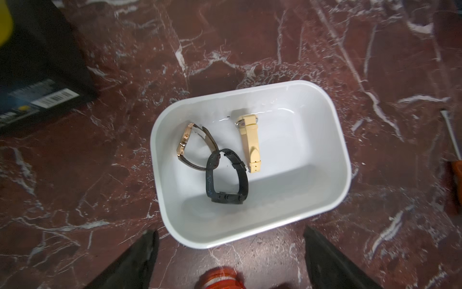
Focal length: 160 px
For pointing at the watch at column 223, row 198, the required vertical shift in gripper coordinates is down.
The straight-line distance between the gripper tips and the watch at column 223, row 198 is 11.4 cm.
